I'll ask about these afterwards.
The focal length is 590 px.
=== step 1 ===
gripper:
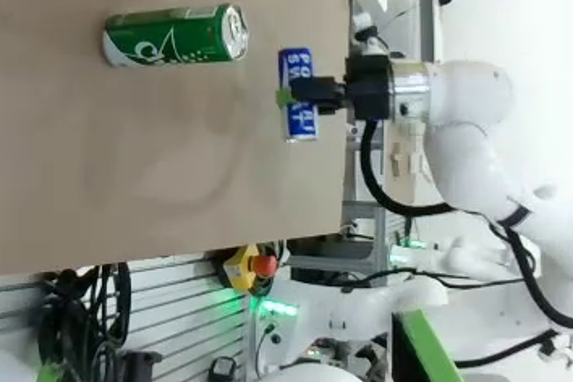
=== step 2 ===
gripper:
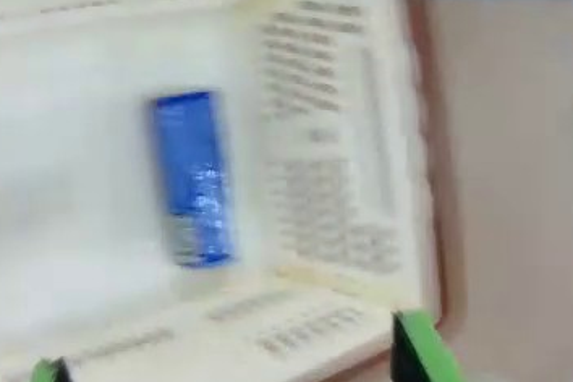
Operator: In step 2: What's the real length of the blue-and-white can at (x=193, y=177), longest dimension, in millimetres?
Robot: 140
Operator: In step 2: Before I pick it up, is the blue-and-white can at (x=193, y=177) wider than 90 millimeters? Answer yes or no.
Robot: No
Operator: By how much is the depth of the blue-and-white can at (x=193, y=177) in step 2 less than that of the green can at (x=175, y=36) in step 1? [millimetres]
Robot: 68
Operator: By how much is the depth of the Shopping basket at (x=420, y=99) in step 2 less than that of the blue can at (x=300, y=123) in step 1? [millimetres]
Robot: 515
